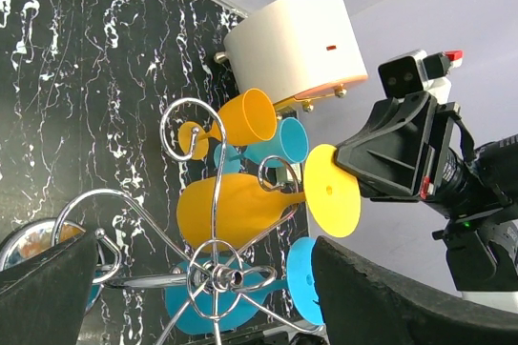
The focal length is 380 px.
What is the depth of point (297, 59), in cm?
63.4
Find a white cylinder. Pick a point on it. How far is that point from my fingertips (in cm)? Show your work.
Where the fingertips would meet: at (202, 240), depth ≈ 14.9 cm
White cylinder: at (293, 50), depth ≈ 63.5 cm
Ahead = object depth - fingertip depth = 63.5 - 14.9 = 48.6 cm
Right of the fingertips ≈ 14.9 cm
Down from the fingertips ≈ -26.0 cm
Distance = √(ahead² + right² + down²) = √(48.6² + 14.9² + (-26.0)²) = 57.1 cm
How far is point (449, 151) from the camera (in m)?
0.345
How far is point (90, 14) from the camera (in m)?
0.600
